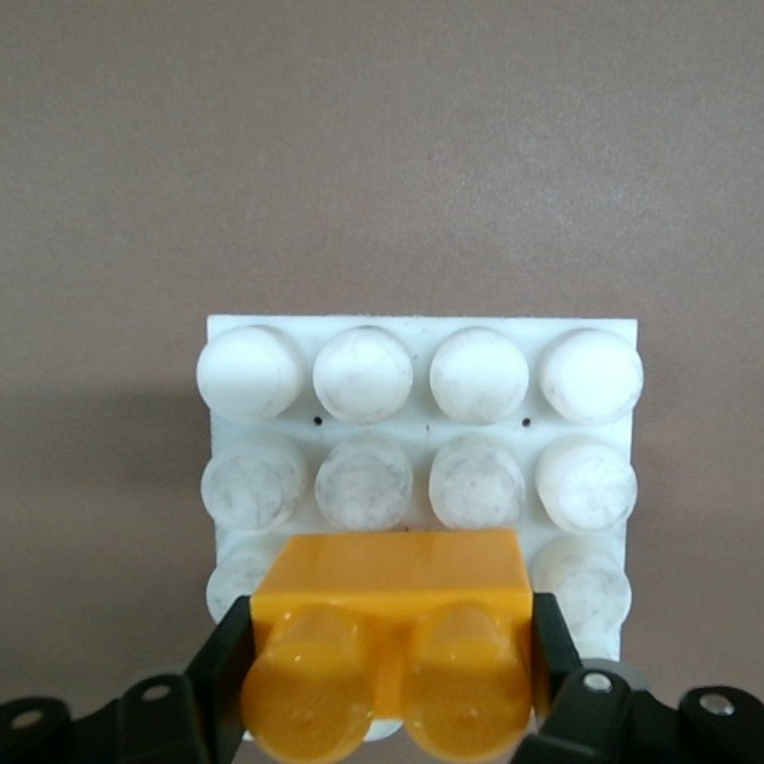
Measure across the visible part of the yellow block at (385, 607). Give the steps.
Physical size ~ 4.6 cm
Opposite edges: (385, 533), (387, 717)
Size in the image = sqrt((387 - 385)**2 + (717 - 533)**2) = 184 px
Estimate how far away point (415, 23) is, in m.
0.178
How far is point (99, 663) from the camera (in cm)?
20.3
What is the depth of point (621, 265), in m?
0.189
